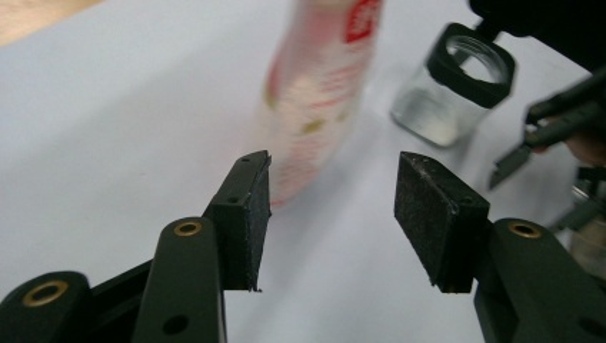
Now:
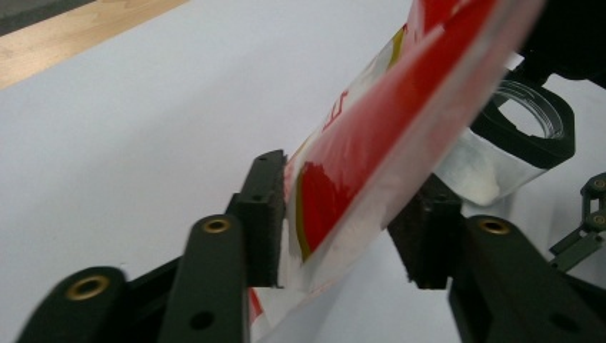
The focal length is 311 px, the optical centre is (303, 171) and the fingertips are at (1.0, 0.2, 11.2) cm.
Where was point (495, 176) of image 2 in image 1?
[455, 122]
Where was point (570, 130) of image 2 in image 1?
[511, 77]
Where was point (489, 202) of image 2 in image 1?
[449, 142]
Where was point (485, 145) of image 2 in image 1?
[444, 92]
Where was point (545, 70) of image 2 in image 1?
[495, 27]
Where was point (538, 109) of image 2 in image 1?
[489, 61]
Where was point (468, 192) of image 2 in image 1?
[431, 135]
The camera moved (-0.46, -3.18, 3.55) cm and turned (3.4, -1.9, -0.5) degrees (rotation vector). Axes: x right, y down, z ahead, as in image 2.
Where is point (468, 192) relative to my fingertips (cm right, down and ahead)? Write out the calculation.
Match in image 1: (431, 135)
Lens distortion: small
Without the rotation = (431, 135) rotated by (-3.4, 1.9, 0.5) degrees = (443, 154)
Parallax in y = 154 - 192 = -38 px
Pixels from centre = 154 - 171 = -17 px
Depth = (focal length * move down - pixels from centre * move ahead) / parallax = (311 * (-3.18) - (-17) * 3.55) / (-38) = (-988.98 - (-60.35)) / (-38) = -928.63 / (-38) = 24.4 cm
Right of the camera = (x - centre x) * depth / focal length = (468 - 303) * 24.4 / 311 = 12.9 cm
Down from the camera = (y - centre y) * depth / focal length = (192 - 171) * 24.4 / 311 = 1.6 cm
Offset = (right, down, depth) - fingertips = (12.9, 1.6, 24.4) - (1.0, 0.2, 11.2) = (11.9, 1.4, 13.2) cm
Would the fingertips close on that exact spot? no
